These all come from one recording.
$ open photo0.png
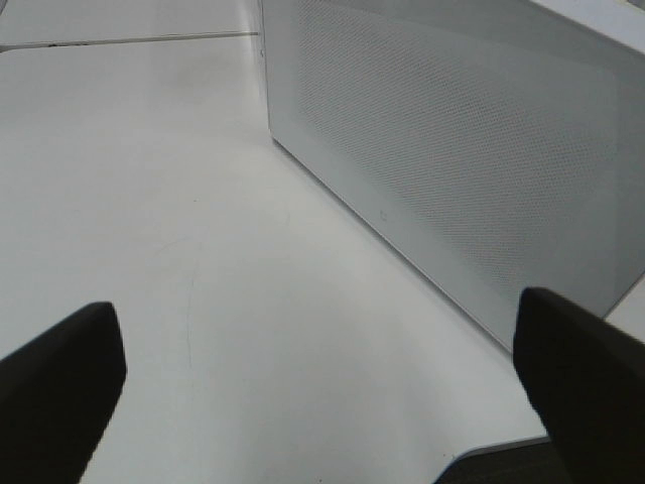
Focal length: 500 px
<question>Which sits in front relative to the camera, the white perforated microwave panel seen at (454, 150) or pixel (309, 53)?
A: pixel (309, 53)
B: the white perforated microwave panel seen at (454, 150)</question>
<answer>B</answer>
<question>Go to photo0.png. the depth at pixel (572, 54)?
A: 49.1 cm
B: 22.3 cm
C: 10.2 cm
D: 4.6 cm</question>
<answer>B</answer>
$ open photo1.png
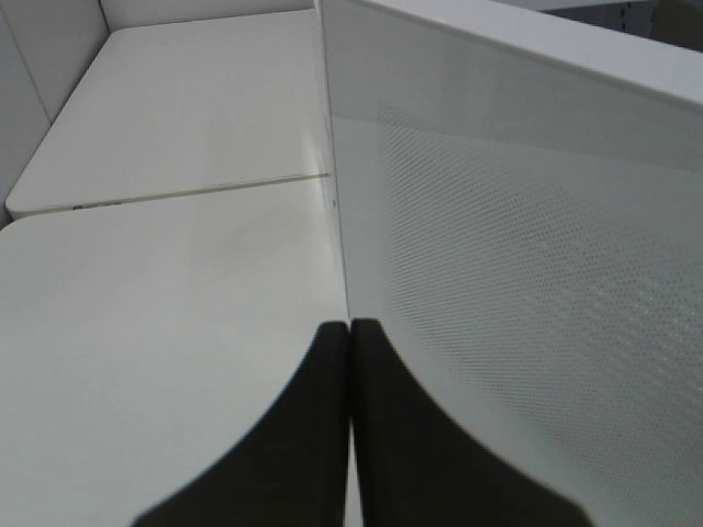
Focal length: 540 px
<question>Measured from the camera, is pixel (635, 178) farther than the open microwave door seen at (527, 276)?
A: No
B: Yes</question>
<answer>A</answer>
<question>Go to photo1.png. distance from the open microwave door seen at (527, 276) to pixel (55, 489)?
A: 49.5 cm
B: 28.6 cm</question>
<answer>B</answer>
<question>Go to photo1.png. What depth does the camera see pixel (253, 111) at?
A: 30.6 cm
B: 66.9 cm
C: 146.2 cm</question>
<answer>B</answer>
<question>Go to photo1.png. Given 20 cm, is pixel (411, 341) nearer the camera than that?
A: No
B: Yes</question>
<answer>A</answer>
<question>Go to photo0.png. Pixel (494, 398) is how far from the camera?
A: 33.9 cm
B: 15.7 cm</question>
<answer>A</answer>
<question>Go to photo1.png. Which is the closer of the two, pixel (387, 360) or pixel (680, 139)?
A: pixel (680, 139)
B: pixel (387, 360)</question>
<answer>B</answer>
